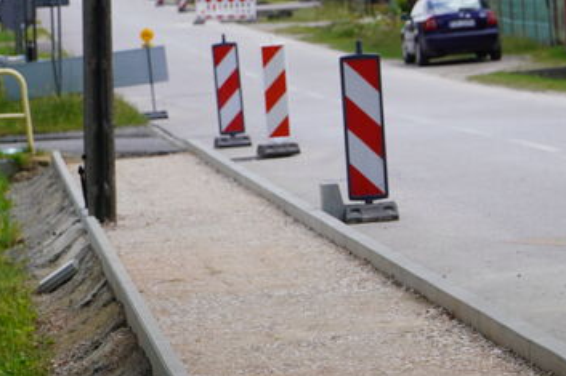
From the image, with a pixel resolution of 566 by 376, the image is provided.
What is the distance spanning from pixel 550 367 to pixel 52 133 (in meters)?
18.5

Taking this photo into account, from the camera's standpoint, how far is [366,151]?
14.6 meters

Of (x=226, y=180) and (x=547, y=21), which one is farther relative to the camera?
(x=547, y=21)

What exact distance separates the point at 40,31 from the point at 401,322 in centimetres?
5618

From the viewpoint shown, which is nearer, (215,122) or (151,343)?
(151,343)

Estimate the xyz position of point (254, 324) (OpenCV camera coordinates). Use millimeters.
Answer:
(-165, 779, 10549)

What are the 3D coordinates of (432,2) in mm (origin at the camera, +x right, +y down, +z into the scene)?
(3290, -4106, 40683)

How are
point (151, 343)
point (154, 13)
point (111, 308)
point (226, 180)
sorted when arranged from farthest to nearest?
point (154, 13), point (226, 180), point (111, 308), point (151, 343)

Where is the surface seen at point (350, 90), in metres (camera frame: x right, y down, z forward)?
(0.53, -0.77, 14.62)

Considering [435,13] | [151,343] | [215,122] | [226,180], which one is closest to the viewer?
[151,343]

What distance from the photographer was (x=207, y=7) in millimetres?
69606

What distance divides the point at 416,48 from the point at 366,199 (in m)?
25.4

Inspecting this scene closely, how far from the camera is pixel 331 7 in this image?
72631mm

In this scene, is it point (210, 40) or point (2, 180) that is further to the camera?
point (210, 40)

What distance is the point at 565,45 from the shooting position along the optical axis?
4179 cm

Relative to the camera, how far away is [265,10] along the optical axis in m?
75.8

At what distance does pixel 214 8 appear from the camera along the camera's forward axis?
6991cm

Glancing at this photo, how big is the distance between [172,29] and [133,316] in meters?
53.7

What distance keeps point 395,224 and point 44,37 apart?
48779 millimetres

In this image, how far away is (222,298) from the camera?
453 inches

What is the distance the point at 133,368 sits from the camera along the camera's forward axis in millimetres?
9982

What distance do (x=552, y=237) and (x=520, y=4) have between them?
33.2 m

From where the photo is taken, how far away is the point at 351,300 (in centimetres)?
1109
